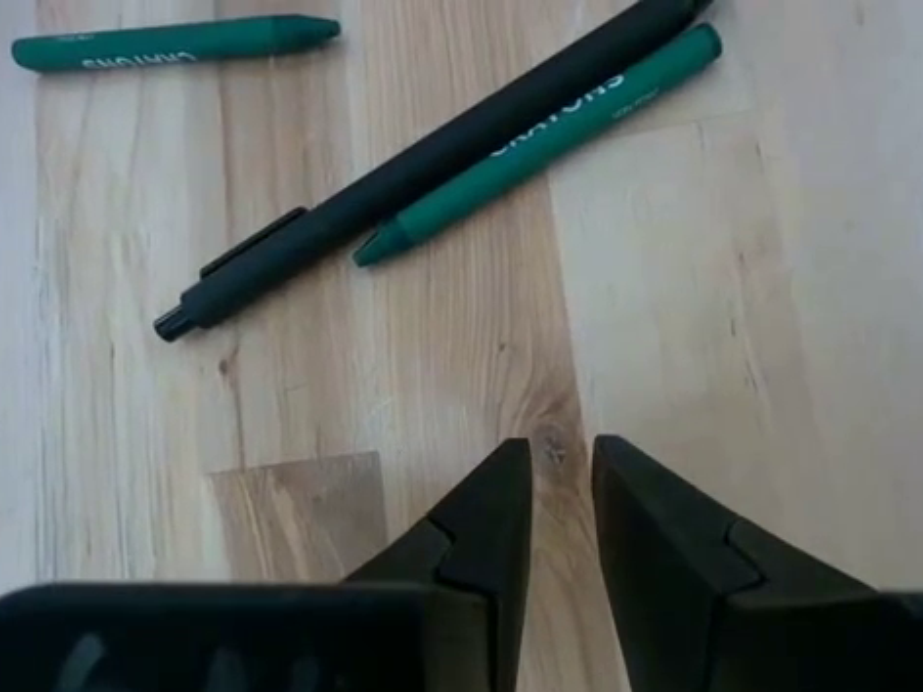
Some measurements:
nearer to end effector the green pen near (x=274, y=36) vs the black pen near (x=309, y=233)	The black pen
